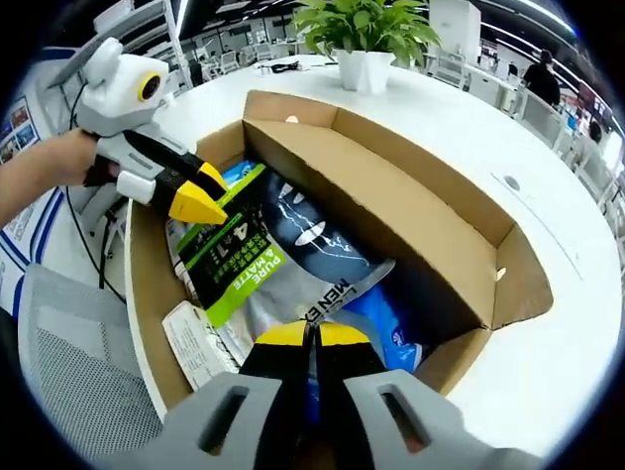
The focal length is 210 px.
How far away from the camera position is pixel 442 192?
8.07 inches

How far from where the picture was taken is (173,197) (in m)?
0.130

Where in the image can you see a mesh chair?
[77, 378]

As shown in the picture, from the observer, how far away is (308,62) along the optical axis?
32.76 inches

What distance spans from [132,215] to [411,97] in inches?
25.84

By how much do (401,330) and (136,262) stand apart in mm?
197

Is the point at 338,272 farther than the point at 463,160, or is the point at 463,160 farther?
the point at 463,160

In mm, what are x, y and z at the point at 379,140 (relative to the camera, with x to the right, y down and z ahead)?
(90, -127, 250)

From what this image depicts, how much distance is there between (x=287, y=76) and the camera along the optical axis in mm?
666

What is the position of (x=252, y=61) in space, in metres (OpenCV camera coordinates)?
(-1.613, -4.592, 3.974)

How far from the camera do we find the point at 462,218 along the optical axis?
19.1cm

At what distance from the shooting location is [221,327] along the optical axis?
12.4 centimetres

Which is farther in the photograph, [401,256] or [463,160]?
[463,160]

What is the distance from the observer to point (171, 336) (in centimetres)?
10.4

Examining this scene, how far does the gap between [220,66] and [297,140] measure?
563.8 cm

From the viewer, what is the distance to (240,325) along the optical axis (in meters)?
0.126

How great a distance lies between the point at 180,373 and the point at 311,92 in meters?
0.639

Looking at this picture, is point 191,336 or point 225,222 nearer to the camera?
point 191,336
